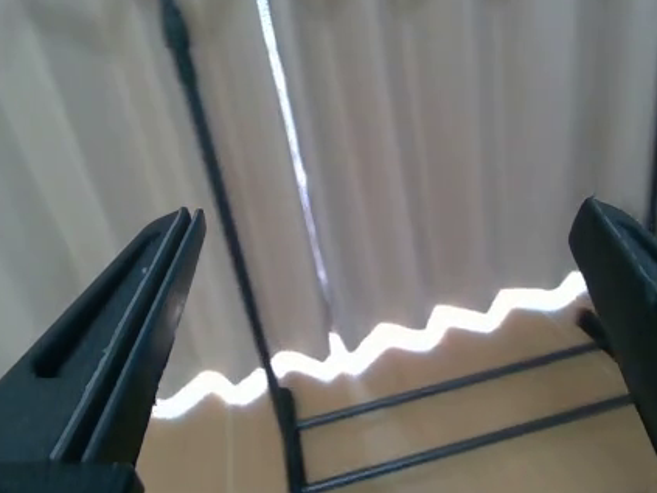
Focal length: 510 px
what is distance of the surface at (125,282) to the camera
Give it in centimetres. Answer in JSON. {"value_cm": 17.2}
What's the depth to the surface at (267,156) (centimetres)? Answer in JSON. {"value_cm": 100.3}
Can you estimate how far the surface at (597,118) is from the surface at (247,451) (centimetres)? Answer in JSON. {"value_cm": 103.5}
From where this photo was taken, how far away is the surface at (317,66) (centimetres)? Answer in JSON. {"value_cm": 94.4}
